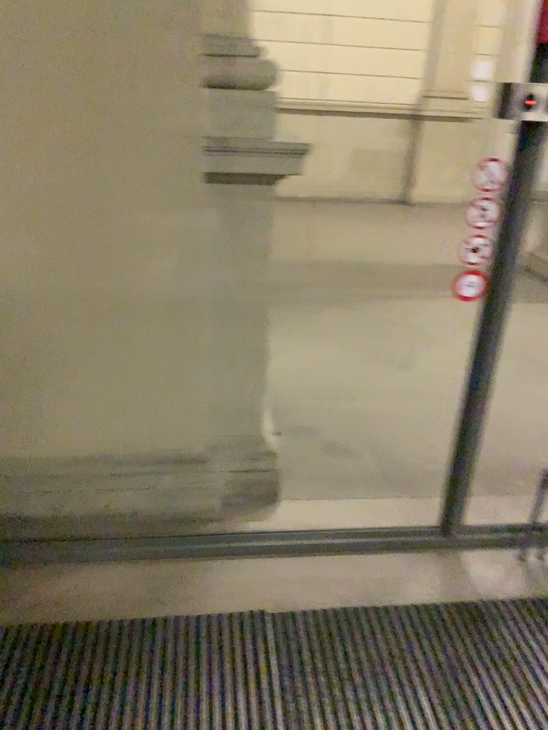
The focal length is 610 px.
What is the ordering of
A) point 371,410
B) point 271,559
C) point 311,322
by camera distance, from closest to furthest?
point 271,559 < point 371,410 < point 311,322

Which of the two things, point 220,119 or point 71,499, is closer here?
point 220,119

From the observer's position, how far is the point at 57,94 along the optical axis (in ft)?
5.56

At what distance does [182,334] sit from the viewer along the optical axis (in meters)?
2.04

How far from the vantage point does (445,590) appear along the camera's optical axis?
1968 mm

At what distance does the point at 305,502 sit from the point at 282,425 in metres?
0.63

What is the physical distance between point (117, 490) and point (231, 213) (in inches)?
42.0

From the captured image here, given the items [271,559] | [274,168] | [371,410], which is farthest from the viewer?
[371,410]

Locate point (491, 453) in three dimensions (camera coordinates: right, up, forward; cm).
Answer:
(99, -44, 274)

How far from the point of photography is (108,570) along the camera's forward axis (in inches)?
77.4

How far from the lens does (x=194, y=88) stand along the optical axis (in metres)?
1.74

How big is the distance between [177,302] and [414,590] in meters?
1.21

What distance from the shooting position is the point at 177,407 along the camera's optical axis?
2146 mm

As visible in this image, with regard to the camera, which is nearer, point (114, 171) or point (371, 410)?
point (114, 171)

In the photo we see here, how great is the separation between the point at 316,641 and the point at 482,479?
3.81 feet

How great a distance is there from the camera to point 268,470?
2361 millimetres

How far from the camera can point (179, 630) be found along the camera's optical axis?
1.77 meters

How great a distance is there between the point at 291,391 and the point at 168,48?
1.93m

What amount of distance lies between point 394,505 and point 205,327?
1.04 metres

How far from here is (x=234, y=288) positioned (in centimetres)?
206

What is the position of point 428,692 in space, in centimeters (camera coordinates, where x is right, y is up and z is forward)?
(42, -90, 162)

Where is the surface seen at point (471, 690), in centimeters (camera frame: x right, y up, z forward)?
(53, -90, 163)
